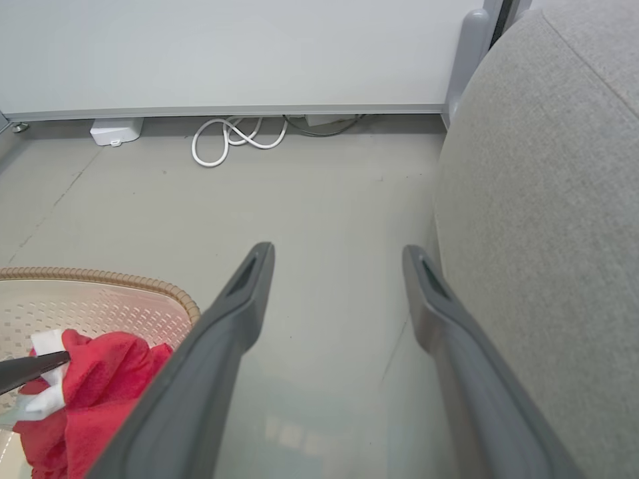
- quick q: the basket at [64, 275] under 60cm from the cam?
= Yes
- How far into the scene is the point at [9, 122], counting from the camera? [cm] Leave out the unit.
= 70.7
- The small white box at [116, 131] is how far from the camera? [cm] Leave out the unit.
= 71.2
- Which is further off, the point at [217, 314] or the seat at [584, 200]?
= seat at [584, 200]
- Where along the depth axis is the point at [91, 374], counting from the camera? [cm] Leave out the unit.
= 27.4
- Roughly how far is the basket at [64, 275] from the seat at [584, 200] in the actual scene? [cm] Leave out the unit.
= 42.6
